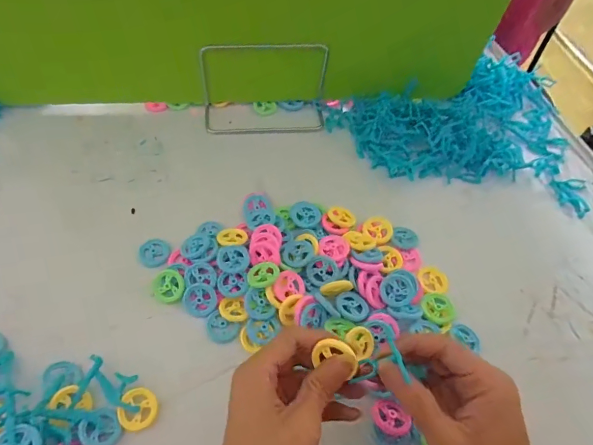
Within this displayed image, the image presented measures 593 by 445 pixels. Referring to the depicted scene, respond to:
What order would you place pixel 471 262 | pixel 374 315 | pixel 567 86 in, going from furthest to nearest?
pixel 567 86 > pixel 471 262 > pixel 374 315

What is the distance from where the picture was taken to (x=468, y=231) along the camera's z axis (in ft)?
1.432

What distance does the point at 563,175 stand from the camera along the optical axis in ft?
1.637

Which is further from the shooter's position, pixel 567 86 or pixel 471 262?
pixel 567 86

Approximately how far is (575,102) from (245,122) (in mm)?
1341

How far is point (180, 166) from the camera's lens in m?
0.451

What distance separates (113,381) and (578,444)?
362 millimetres

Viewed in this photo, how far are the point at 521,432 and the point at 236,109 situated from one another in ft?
1.412

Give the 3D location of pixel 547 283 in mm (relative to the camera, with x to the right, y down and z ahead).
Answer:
(244, 59, 405)

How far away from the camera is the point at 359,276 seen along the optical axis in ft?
1.193

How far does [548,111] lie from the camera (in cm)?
55.1

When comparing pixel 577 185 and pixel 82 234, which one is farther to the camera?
pixel 577 185

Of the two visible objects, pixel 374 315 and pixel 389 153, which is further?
pixel 389 153

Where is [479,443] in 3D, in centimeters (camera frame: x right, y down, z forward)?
(10.5, 12.8, 23.6)

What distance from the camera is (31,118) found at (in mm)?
443

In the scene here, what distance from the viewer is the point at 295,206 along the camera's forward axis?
410 millimetres

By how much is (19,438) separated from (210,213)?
0.253 metres

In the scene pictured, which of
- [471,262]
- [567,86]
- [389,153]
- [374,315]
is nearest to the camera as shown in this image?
[374,315]

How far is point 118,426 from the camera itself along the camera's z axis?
0.926 feet

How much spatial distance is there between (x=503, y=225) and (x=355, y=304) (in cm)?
20.1

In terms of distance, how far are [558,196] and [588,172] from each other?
6.2 centimetres

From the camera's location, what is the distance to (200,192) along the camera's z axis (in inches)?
17.32

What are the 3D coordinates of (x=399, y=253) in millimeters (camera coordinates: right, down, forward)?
(100, 30, 395)
